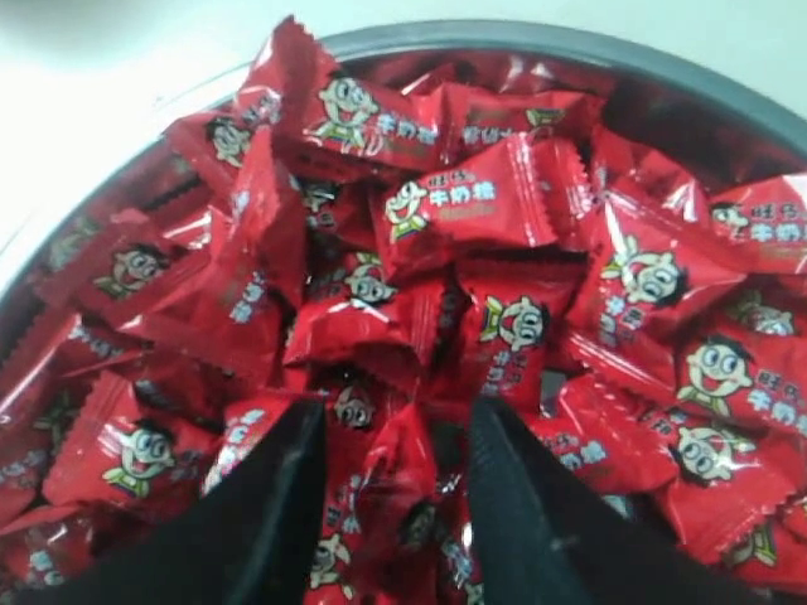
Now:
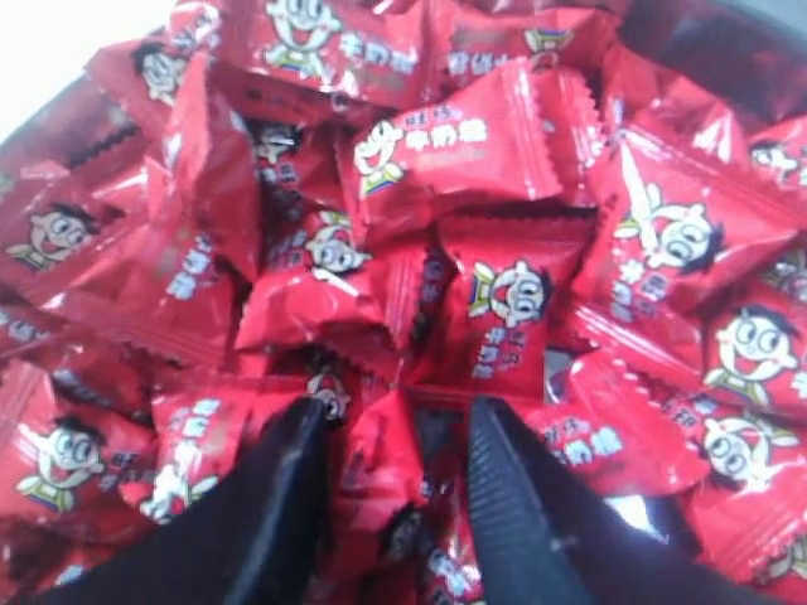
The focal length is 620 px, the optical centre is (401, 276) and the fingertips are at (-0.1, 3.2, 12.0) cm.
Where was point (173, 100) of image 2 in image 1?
[239, 162]
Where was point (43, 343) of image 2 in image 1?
[126, 358]
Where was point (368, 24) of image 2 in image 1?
[399, 105]
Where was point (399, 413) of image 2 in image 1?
[416, 422]
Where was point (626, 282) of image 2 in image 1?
[610, 314]
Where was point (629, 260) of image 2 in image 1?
[613, 296]
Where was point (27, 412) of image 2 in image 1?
[113, 415]
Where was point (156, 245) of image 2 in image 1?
[221, 278]
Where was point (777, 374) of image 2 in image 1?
[736, 391]
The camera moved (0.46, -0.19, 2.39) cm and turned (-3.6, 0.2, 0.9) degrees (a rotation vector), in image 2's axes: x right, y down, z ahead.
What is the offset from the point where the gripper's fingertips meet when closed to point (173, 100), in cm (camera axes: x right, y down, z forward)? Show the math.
In image 1: (239, 162)
Lens distortion: small
With the camera's turn undone = (239, 162) rotated by (3.6, -0.2, -0.9) degrees = (232, 124)
Disparity in x = 232 - 173 = 59 px
Pixels from centre = 232 - 401 = -169 px
Depth = (focal length * move right - pixels from centre * move ahead) / disparity = (620 * 0.46 - (-169) * 2.39) / 59 = (285.2 - (-403.91)) / 59 = 689.11 / 59 = 11.7 cm
Right of the camera = (x - centre x) * depth / focal length = (173 - 401) * 11.7 / 620 = -4.3 cm
Down from the camera = (y - centre y) * depth / focal length = (100 - 276) * 11.7 / 620 = -3.3 cm
From the fingertips = (right, down, depth) - fingertips = (-4.3, -3.3, 11.7) - (-0.1, 3.2, 12.0) = (-4.2, -6.5, -0.3) cm
If I closed now, would that point be between the fingertips? no
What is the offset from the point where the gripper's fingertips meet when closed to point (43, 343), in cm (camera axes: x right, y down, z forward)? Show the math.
In image 1: (126, 358)
Lens distortion: small
With the camera's turn undone = (126, 358) rotated by (3.6, -0.2, -0.9) degrees = (126, 323)
Disparity in x = 126 - 43 = 83 px
Pixels from centre = 126 - 401 = -275 px
Depth = (focal length * move right - pixels from centre * move ahead) / disparity = (620 * 0.46 - (-275) * 2.39) / 83 = (285.2 - (-657.25)) / 83 = 942.45 / 83 = 11.4 cm
Right of the camera = (x - centre x) * depth / focal length = (43 - 401) * 11.4 / 620 = -6.6 cm
Down from the camera = (y - centre y) * depth / focal length = (343 - 276) * 11.4 / 620 = 1.2 cm
From the fingertips = (right, down, depth) - fingertips = (-6.6, 1.2, 11.4) - (-0.1, 3.2, 12.0) = (-6.5, -2.0, -0.6) cm
If I closed now, would that point be between the fingertips? no
